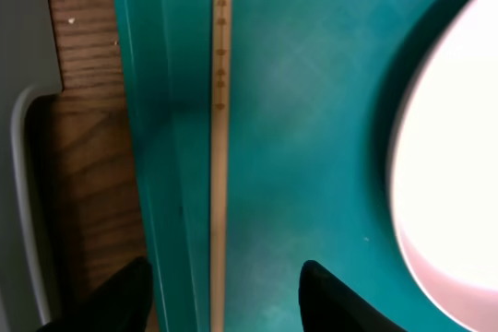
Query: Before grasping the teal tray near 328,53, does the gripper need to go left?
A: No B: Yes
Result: A
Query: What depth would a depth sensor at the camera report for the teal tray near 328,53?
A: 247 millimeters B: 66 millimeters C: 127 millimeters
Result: C
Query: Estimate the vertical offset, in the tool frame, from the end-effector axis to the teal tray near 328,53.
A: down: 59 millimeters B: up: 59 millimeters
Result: B
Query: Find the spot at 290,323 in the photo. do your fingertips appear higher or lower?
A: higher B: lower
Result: A
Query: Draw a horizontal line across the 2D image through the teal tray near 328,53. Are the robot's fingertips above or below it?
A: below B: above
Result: A
